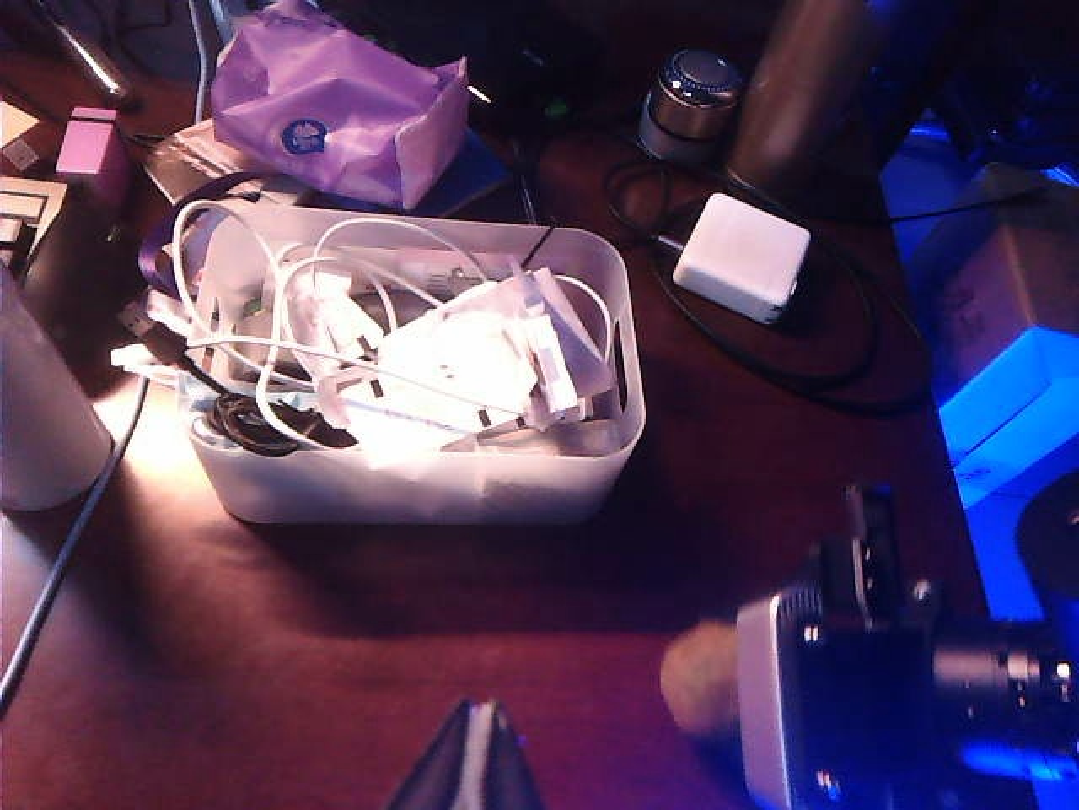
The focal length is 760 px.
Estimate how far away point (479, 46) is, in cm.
60.0
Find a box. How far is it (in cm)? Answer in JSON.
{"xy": [422, 488], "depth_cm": 38.8}
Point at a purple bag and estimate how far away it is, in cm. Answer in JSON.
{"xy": [338, 103], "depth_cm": 46.9}
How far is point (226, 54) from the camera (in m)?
0.469
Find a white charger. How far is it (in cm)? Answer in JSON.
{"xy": [744, 255], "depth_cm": 53.5}
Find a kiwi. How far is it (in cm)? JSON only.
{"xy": [695, 675], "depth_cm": 37.1}
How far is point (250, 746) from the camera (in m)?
0.357
